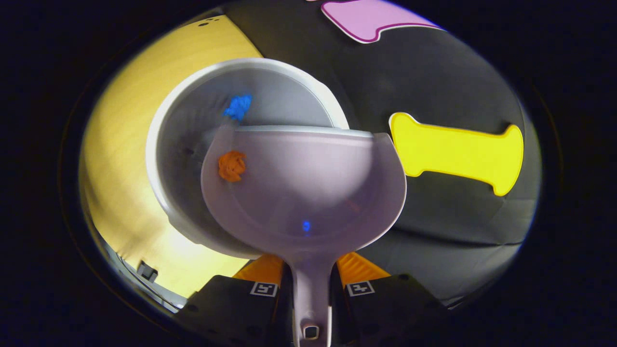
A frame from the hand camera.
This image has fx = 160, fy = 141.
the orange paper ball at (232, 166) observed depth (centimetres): 15.6
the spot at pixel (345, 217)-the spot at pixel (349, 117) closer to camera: spot at pixel (345, 217)
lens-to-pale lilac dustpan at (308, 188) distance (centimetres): 16.8
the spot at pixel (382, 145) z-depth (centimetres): 17.0
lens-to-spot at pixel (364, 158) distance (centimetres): 17.3
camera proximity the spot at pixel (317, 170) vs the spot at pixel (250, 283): spot at pixel (250, 283)
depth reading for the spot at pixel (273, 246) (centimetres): 12.2
